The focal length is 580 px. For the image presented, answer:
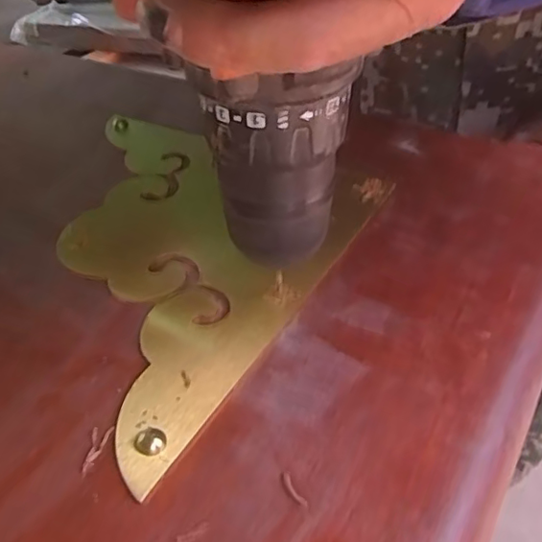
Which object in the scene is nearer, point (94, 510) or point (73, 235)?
point (94, 510)

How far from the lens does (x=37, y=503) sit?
176mm

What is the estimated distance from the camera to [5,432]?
0.20m

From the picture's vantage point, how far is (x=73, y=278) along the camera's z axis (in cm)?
25.9

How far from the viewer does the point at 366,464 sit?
18.6 cm

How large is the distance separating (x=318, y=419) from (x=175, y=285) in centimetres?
8.7

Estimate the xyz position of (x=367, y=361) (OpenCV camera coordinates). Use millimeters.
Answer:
(35, 33, 216)

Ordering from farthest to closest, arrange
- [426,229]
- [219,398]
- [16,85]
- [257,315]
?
[16,85], [426,229], [257,315], [219,398]

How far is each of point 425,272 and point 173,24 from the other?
0.16 meters

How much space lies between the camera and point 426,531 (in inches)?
6.70

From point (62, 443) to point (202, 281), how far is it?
8.8 cm

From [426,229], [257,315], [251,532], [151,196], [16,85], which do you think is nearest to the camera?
[251,532]

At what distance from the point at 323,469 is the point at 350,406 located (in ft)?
0.09

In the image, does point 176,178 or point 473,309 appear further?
point 176,178

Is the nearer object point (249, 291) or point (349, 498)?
point (349, 498)

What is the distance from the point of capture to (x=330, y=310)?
0.772ft

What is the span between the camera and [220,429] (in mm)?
195

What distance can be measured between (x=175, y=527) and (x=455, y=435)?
0.304 feet

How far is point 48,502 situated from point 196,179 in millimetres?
182

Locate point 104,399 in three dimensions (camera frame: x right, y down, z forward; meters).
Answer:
(-0.060, 0.046, 0.205)

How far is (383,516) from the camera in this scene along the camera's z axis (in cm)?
17.3

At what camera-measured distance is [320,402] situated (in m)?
0.20

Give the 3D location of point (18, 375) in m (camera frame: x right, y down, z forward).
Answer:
(-0.097, 0.040, 0.217)
